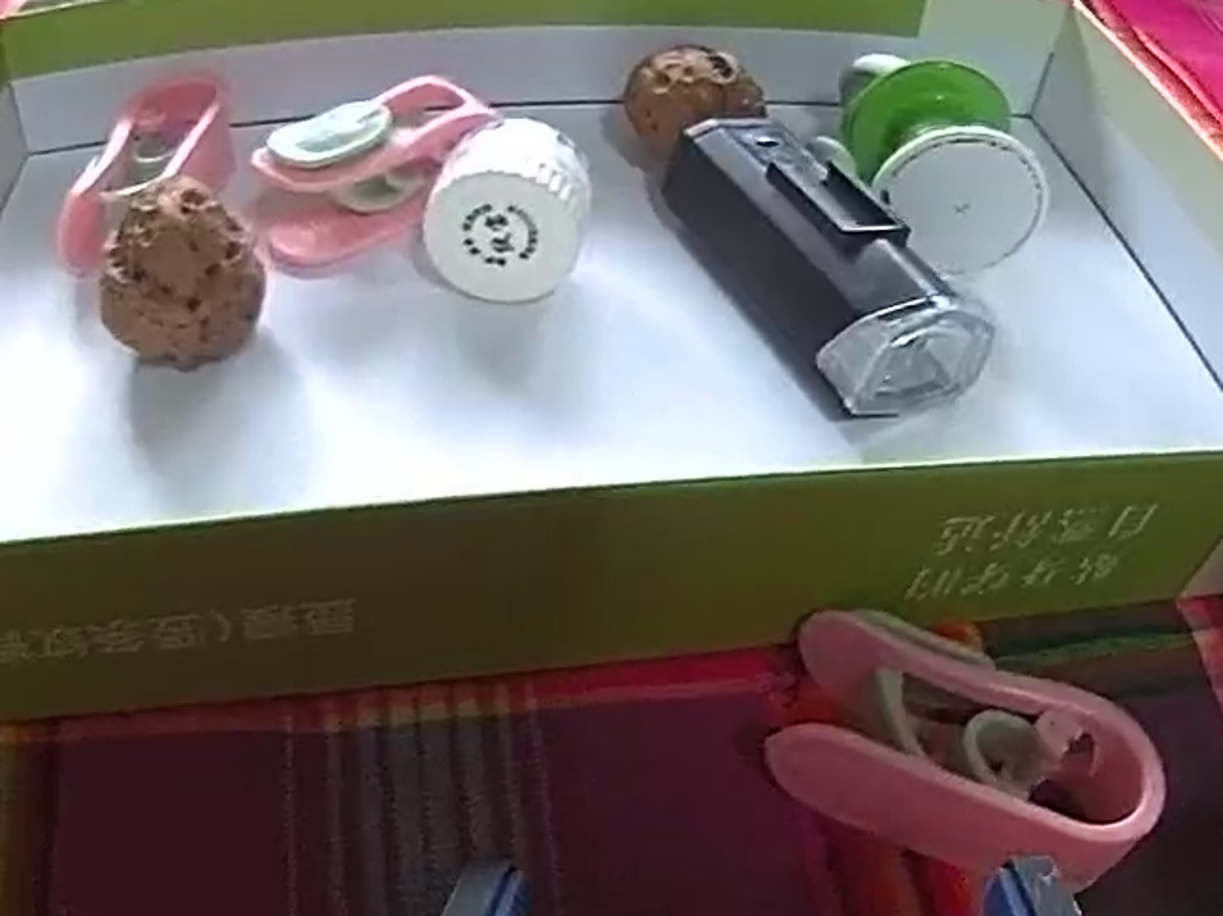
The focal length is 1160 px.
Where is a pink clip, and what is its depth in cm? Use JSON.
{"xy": [1024, 736], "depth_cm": 14.2}
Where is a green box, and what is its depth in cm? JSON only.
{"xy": [1191, 455], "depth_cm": 14.5}
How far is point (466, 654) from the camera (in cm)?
14.3
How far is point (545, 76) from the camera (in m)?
0.228
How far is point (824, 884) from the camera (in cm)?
14.1
